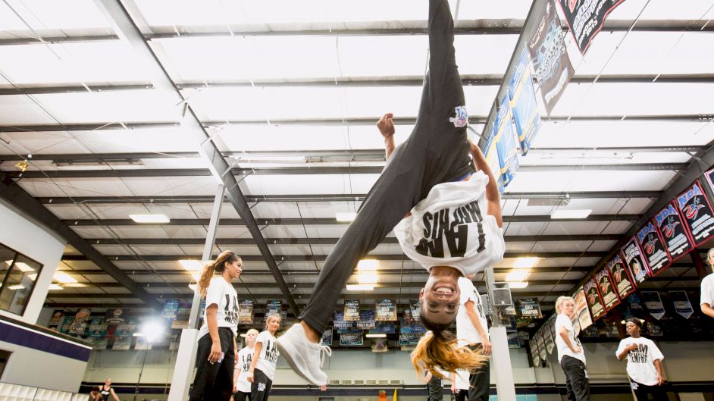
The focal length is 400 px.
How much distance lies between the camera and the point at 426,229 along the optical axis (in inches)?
73.9

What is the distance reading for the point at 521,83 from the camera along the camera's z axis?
5.26m

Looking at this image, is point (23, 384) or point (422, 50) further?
point (23, 384)

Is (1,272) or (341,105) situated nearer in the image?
(341,105)

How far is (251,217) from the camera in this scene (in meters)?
10.9

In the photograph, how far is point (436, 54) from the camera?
6.38 feet

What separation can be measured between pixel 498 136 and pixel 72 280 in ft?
54.9

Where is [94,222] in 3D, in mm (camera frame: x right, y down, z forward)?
(-7718, 638, 12338)

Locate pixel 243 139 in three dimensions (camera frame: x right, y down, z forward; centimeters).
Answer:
(-240, -132, 873)

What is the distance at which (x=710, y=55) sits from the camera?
613 centimetres

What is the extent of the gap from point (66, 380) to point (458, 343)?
13.0 metres

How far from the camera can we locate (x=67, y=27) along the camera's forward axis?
6483 millimetres

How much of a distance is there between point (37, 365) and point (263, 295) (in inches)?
291

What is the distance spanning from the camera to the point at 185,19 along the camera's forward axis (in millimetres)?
6300

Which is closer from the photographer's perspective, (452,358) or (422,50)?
(452,358)

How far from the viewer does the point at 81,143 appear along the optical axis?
30.0ft

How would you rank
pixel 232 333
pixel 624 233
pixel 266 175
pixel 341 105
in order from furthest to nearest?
1. pixel 624 233
2. pixel 266 175
3. pixel 341 105
4. pixel 232 333

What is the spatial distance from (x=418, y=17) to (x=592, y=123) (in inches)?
164

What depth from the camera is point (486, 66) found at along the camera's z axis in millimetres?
6783

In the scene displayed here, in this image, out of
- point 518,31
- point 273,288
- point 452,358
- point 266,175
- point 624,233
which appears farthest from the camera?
point 273,288

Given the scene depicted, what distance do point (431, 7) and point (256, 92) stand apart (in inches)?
233

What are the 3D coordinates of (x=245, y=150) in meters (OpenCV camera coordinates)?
(-2.47, -1.12, 9.11)

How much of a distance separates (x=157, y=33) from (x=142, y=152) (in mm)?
3667
